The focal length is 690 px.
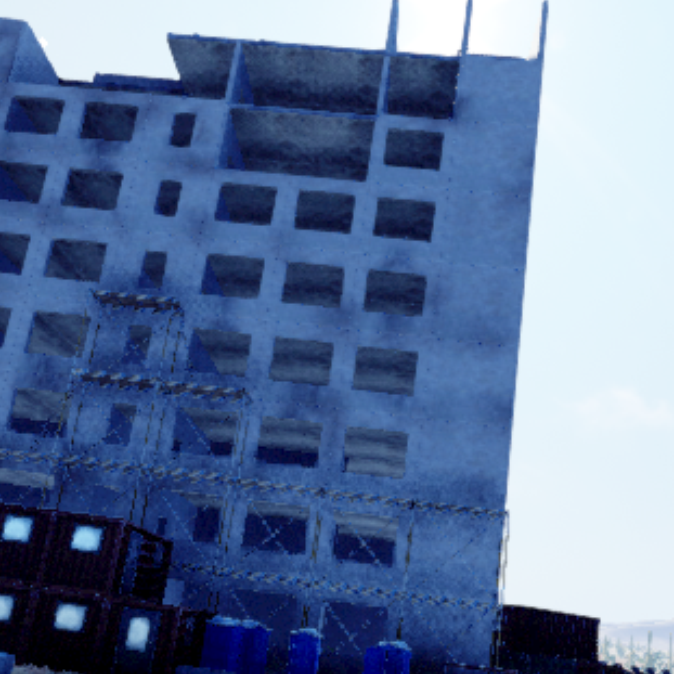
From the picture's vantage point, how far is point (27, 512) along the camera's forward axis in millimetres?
23013

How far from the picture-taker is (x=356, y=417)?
105 feet

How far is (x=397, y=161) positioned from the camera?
136ft

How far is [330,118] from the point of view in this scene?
39148 mm

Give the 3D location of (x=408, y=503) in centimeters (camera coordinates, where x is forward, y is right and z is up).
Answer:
(2966, 315, -740)

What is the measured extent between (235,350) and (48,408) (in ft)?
36.1

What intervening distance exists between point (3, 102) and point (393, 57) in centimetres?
2082

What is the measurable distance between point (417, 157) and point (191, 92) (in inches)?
567

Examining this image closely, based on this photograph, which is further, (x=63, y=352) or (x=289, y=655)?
(x=63, y=352)

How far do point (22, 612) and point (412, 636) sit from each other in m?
15.5

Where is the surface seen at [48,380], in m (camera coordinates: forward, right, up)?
(33.62, -13.80, -2.27)

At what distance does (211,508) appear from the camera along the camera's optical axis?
38.2 meters

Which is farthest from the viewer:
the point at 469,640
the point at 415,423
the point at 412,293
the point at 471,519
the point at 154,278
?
the point at 154,278

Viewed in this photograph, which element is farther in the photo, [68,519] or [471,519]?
[471,519]

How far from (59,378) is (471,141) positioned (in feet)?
77.4

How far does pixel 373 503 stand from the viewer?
30.2 meters

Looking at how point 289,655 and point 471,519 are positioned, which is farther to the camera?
point 471,519

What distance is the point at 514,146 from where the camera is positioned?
37.6 m

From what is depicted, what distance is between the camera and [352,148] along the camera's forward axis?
4100cm

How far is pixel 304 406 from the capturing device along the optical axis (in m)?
32.4

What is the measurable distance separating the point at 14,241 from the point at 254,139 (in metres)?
14.1

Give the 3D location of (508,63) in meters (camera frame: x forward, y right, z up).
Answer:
(39.62, 8.94, 13.68)

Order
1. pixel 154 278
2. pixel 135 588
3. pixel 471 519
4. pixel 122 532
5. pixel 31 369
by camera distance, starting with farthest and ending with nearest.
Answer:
pixel 154 278
pixel 31 369
pixel 471 519
pixel 135 588
pixel 122 532
